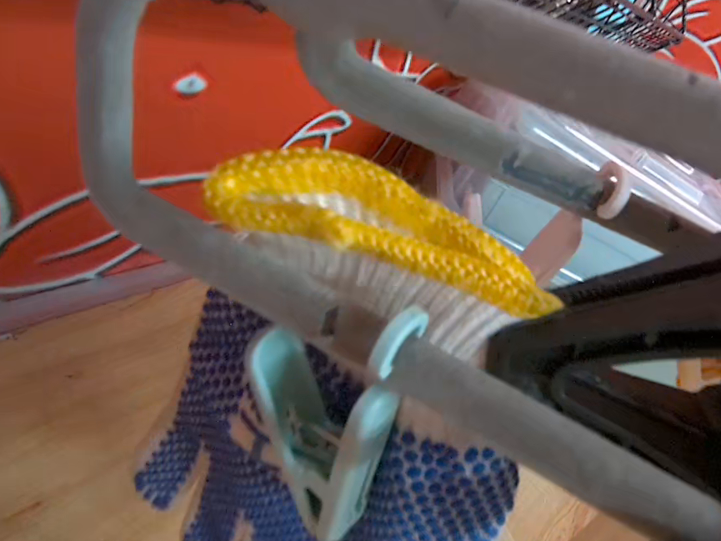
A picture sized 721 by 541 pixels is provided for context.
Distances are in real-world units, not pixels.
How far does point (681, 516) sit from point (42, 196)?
0.371 metres

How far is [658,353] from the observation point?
9.8 centimetres

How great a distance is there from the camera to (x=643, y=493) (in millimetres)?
86

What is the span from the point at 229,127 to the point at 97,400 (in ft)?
0.593

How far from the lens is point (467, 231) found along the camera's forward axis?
11.3 cm

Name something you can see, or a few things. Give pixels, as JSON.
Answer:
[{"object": "hanger", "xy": [648, 112]}]

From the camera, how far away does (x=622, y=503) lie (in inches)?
3.43

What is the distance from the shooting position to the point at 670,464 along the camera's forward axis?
0.105m

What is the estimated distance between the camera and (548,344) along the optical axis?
0.106 m

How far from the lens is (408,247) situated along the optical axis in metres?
0.110

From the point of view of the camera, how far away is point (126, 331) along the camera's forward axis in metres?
0.404

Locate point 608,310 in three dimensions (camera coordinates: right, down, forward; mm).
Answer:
(49, 8, 104)

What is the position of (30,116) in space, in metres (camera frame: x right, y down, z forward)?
(-0.159, -0.074, 0.332)
